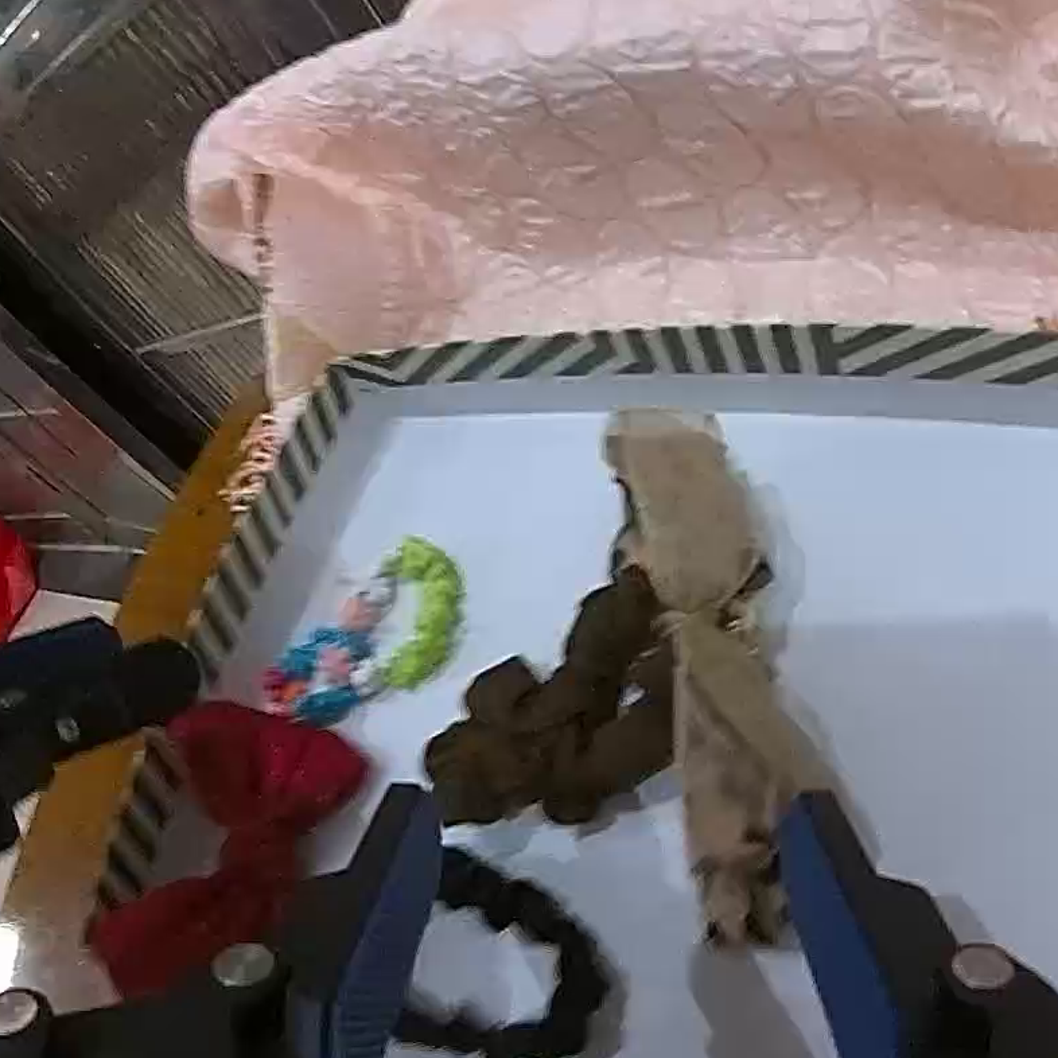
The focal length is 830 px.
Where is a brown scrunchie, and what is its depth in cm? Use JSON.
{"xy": [560, 745], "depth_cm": 19.8}
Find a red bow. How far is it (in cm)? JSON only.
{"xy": [269, 776], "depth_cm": 23.1}
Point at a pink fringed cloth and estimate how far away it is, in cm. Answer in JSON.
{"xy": [852, 22], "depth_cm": 18.7}
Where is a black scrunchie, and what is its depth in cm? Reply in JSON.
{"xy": [471, 885], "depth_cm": 19.7}
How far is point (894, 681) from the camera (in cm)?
19.2
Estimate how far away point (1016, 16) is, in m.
0.19
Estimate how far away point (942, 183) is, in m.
0.23
